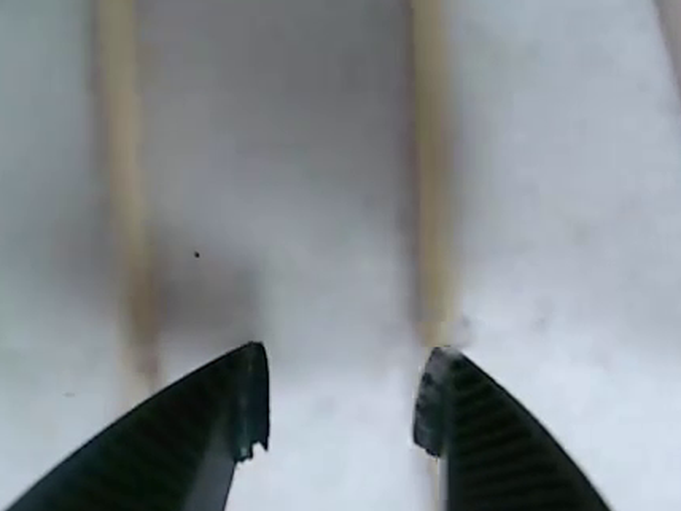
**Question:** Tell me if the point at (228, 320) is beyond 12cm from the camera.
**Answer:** Yep.

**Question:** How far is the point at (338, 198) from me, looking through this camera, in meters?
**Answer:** The point at (338, 198) sits about 0.143m away.

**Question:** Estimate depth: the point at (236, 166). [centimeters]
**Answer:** Maybe 13.9cm.

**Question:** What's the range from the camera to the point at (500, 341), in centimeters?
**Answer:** The camera is 15.6cm from the point at (500, 341).

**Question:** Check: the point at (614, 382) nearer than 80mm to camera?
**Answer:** Nope.

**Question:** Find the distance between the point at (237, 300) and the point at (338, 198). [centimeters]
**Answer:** Looks like 2.9cm.

